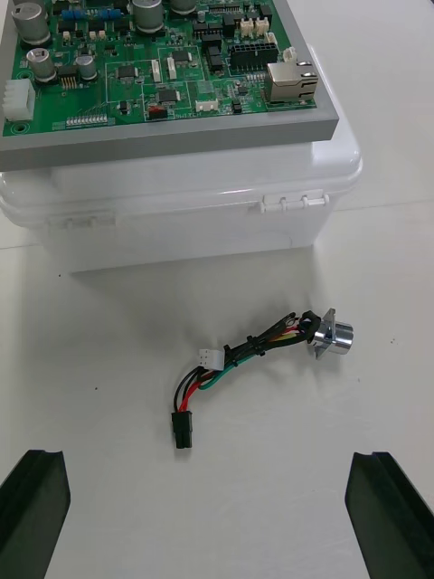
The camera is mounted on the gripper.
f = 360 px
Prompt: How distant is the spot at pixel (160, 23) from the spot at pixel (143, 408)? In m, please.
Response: 0.270 m

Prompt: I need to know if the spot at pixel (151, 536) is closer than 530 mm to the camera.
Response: yes

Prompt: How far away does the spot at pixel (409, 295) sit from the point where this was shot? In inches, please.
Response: The spot at pixel (409, 295) sits about 12.9 in away.

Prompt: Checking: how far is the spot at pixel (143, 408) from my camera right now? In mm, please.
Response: It's 280 mm away.

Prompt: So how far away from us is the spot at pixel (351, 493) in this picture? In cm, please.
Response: Roughly 9.9 cm.

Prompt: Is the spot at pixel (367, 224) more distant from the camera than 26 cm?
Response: yes

